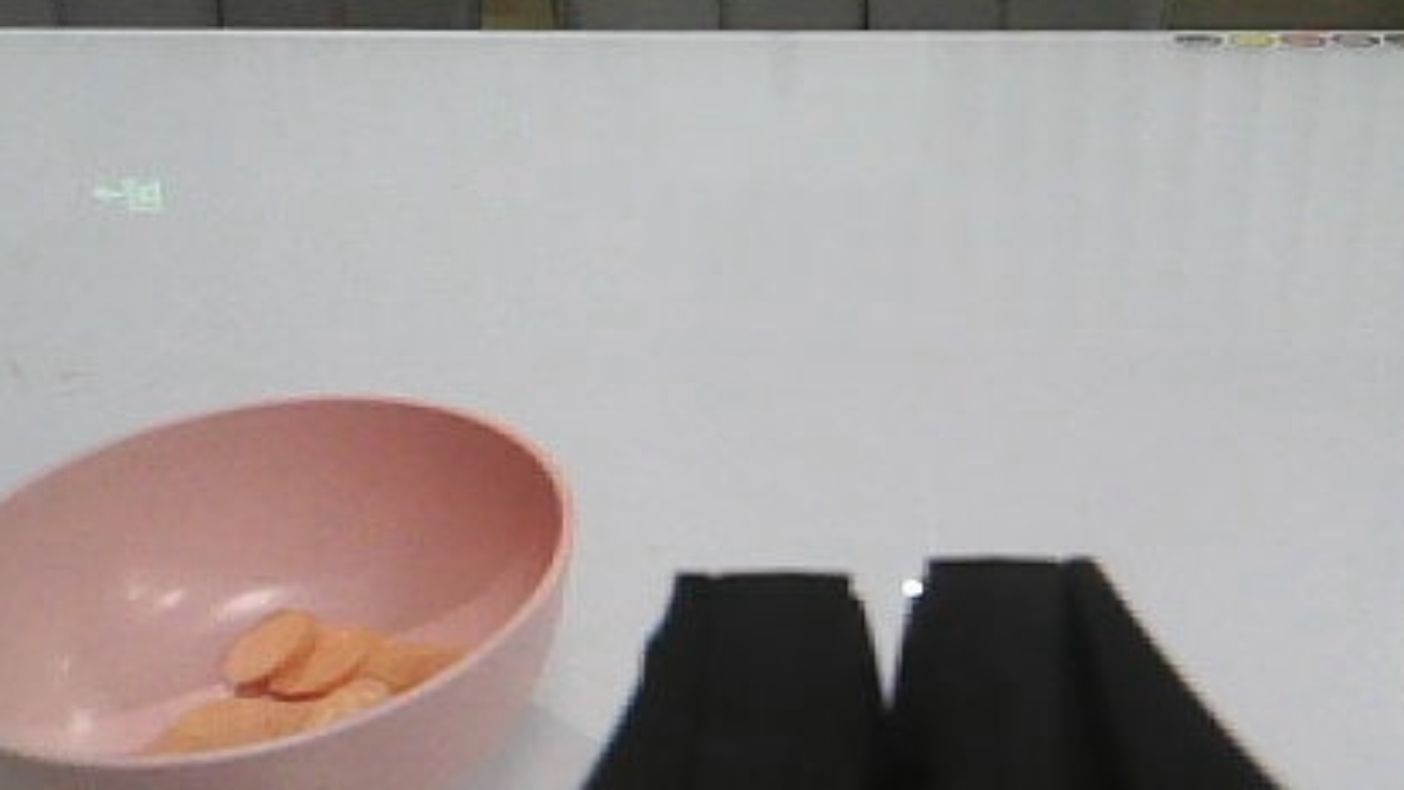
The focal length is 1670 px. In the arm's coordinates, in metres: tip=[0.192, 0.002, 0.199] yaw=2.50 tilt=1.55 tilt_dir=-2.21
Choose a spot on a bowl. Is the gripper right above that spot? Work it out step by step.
Bowl: at (79, 615)
Going straight down, the gripper lands at: (890, 694)
Offset right in the picture ≈ -0.187 m
Offset up in the picture ≈ 0.226 m
Picture right, in the arm's axes = (cos(yaw), sin(yaw)) = (cos(2.50), sin(2.50)) = (-0.801, 0.598)
Picture up, in the arm's axes = (-sin(yaw), cos(yaw)) = (-0.598, -0.801)
Move = offset right × picture right + offset up × picture up = -0.187 × (-0.801, 0.598) + 0.226 × (-0.598, -0.801) = (0.015, -0.293) m
Target = tip + move = (0.192, 0.002) + (0.015, -0.293) = (0.207, -0.291) m
Length of the move = √(0.015² + (-0.293)²) = 0.293 m
Lined up (within 0.02 m)? 0.293 ≥ 0.02, so no
